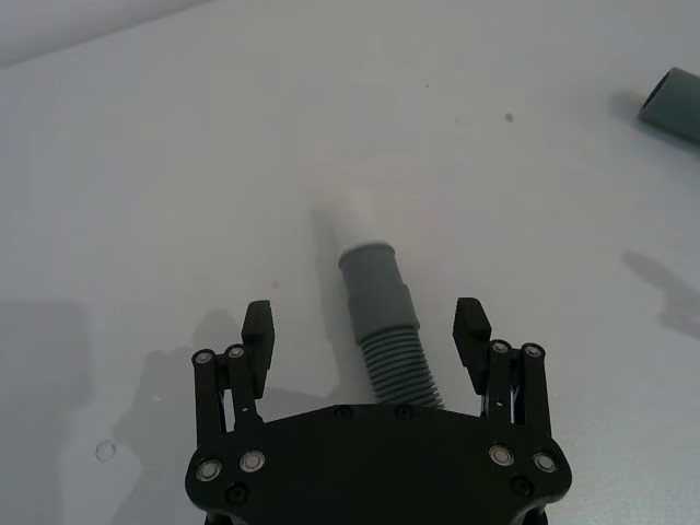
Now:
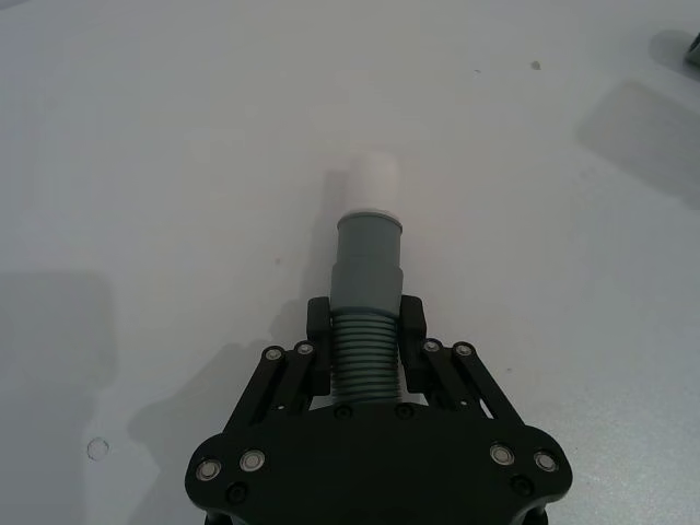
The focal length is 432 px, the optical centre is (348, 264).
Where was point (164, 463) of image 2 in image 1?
[165, 465]
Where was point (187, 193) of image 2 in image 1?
[195, 222]
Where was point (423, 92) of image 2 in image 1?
[409, 138]
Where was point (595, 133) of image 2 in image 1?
[560, 178]
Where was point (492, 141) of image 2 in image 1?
[469, 183]
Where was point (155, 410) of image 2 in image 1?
[159, 417]
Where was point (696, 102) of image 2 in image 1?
[648, 153]
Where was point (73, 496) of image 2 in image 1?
[81, 493]
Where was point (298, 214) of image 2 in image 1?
[294, 244]
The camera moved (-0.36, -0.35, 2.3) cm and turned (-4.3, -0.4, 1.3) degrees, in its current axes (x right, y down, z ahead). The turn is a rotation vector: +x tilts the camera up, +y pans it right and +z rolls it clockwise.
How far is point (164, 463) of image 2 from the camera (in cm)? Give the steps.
In image 1: (165, 465)
Lens distortion: small
With the camera's turn undone = (165, 465) rotated by (4.3, 0.4, -1.3) degrees = (178, 430)
Shift in y = 430 - 463 = -33 px
Pixels from centre = 430 - 264 = 166 px
Depth = (focal length * move down - pixels from centre * move ahead) / shift = (432 * (-0.35) - 166 * 2.3) / (-33) = (-151.2 - 381.8) / (-33) = -533 / (-33) = 16.2 cm
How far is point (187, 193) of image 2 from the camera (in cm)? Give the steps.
In image 1: (195, 222)
Lens distortion: small
With the camera's turn undone = (195, 222) rotated by (4.3, 0.4, -1.3) degrees = (196, 193)
Shift in x = 196 - 187 = 9 px, too small to triangulate
Estimated depth ≈ 21.2 cm
